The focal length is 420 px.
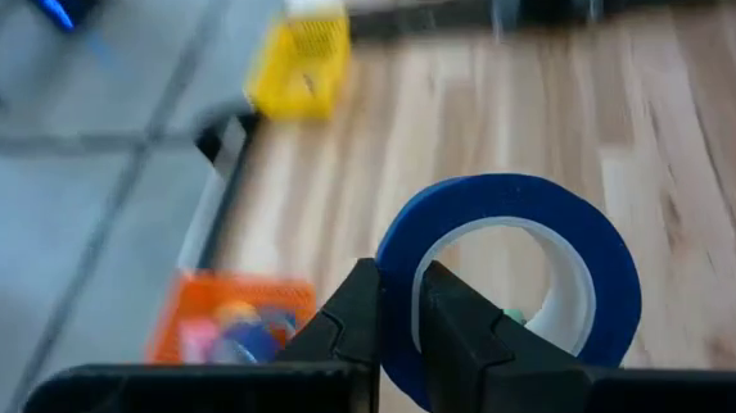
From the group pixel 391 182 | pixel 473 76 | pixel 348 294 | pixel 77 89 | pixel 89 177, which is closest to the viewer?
pixel 348 294

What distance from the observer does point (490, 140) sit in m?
0.47

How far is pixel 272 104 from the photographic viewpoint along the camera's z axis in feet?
1.75

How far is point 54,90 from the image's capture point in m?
2.53

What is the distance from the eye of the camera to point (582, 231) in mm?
93

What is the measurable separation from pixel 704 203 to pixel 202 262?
501 millimetres

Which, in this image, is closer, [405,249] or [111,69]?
[405,249]

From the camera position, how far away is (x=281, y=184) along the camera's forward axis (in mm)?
515

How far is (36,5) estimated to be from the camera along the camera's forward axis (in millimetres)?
2669

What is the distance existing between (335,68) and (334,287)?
29.4 cm

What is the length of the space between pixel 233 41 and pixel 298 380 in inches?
99.82

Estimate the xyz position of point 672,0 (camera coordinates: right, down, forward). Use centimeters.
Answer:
(35.8, -24.3, 49.7)

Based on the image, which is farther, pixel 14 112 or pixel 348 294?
pixel 14 112

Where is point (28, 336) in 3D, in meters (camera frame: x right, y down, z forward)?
(-1.337, 0.514, 1.583)

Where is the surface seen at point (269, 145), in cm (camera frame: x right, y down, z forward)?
(-13.2, -8.1, 55.5)

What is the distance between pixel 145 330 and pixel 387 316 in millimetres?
1642

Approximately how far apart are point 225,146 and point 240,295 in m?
0.25

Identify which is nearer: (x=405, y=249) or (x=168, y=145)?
(x=405, y=249)

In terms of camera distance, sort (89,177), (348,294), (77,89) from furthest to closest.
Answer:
(77,89), (89,177), (348,294)

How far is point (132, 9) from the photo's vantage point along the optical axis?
2.81m

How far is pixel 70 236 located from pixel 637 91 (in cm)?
213.8

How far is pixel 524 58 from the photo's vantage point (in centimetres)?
51.5

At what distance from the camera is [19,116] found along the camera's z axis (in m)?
2.48
